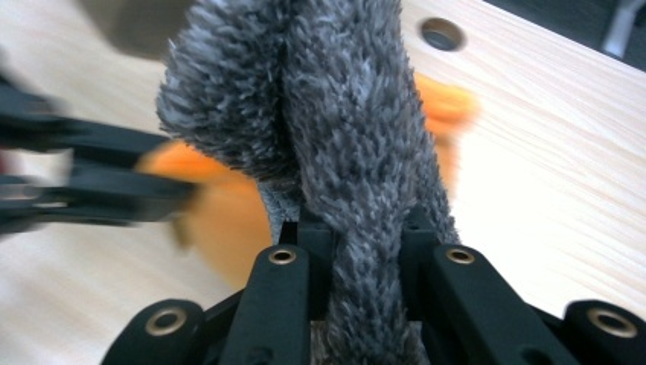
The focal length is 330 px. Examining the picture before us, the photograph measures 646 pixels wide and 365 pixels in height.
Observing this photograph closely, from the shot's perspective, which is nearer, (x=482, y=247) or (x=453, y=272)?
(x=453, y=272)

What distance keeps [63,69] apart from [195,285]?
0.213 meters

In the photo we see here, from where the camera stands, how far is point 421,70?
31.3 centimetres

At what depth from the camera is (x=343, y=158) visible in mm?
73

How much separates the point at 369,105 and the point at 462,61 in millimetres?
304

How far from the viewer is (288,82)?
0.242 ft

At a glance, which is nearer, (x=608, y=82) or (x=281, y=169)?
(x=281, y=169)

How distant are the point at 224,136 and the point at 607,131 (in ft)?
1.227

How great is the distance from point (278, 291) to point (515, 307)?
4.2 cm

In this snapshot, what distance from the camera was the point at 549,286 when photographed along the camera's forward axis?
23.5 cm

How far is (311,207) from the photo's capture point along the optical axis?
3.20 inches

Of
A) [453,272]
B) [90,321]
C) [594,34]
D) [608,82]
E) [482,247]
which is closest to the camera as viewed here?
[453,272]

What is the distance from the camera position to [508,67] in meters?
0.330

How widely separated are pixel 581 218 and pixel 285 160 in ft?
0.927

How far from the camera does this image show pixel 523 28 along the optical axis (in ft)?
1.188

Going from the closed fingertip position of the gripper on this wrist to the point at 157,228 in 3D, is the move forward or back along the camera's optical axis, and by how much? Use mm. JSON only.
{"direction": "forward", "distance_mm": 107}

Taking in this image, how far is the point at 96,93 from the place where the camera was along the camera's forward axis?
26.0 centimetres

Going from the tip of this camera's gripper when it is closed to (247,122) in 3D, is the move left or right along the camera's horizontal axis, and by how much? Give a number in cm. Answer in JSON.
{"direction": "left", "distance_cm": 2.6}

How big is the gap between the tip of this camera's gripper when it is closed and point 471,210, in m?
0.178

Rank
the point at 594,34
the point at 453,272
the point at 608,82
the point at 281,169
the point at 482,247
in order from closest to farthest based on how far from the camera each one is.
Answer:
the point at 453,272 < the point at 281,169 < the point at 482,247 < the point at 608,82 < the point at 594,34

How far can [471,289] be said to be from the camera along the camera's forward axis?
6.1 centimetres

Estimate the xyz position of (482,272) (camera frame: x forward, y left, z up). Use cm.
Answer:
(6.7, -3.3, -1.8)

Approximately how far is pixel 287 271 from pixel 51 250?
215mm

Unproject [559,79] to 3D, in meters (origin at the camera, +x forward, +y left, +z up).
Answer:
(0.332, -0.241, 0.105)

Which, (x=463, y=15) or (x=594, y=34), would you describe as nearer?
(x=463, y=15)

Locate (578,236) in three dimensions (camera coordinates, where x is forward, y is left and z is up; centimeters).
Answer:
(25.6, -20.0, -4.1)

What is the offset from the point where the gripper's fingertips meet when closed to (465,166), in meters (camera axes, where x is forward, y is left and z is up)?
(0.159, -0.109, 0.022)
